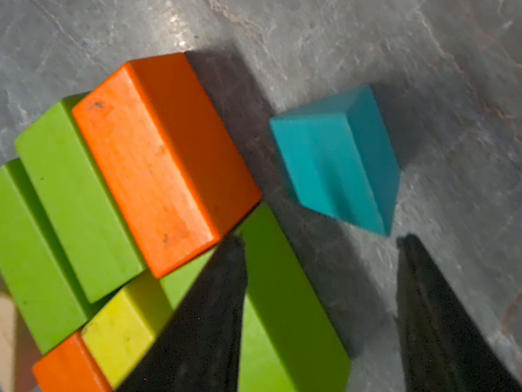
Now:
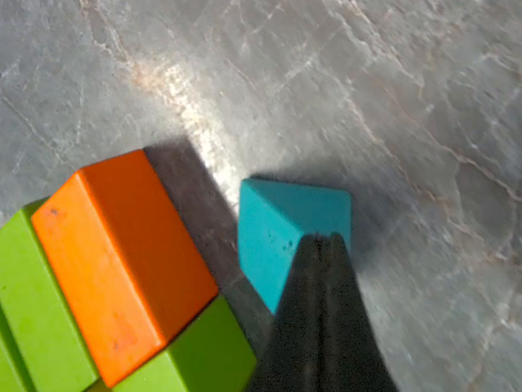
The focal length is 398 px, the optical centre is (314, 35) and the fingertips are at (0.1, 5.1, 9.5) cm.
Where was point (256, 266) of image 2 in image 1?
[303, 175]
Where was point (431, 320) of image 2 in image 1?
[486, 233]
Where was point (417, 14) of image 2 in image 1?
out of view
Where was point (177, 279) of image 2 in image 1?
[224, 180]
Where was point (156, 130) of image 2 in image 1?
[199, 34]
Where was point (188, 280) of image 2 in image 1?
[234, 183]
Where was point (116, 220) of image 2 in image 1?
[164, 116]
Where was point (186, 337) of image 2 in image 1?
[237, 234]
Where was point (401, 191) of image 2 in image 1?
[467, 107]
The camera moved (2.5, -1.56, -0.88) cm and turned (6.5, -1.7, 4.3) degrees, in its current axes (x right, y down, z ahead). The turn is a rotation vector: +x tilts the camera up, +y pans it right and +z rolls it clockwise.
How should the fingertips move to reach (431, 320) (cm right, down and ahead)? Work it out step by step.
In image 1: (486, 233)
Lens distortion: small
With the camera's turn undone = (486, 233) rotated by (-6.5, 1.7, -4.3) degrees = (529, 281)
Shift in x = 529 − 431 = 98 px
Pixels from centre = 529 − 314 = 215 px
Depth = (focal length × move right − pixels from centre × move ahead) / shift = (398 × 2.5 − 215 × (-0.88)) / 98 = (995 − (-189.2)) / 98 = 1184.2 / 98 = 12.1 cm
Right of the camera ≈ 3.5 cm
Down from the camera ≈ 8.1 cm
Offset = (right, down, depth) − fingertips = (3.5, 8.1, 12.1) − (0.1, 5.1, 9.5) = (3.4, 3.0, 2.6) cm
If I closed now, would that point be between the fingertips? no
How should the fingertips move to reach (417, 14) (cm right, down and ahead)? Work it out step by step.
In image 1: out of view, so can't triangulate
Depth ≈ 12.8 cm
Right of the camera = (x − centre x) × depth / focal length = (417 − 314) × 12.8 / 398 = 3.3 cm
Down from the camera = (y − centre y) × depth / focal length = (14 − 35) × 12.8 / 398 = -0.7 cm
Offset = (right, down, depth) − fingertips = (3.3, -0.7, 12.8) − (0.1, 5.1, 9.5) = (3.2, -5.8, 3.3) cm
If I closed now, would that point be between the fingertips? no
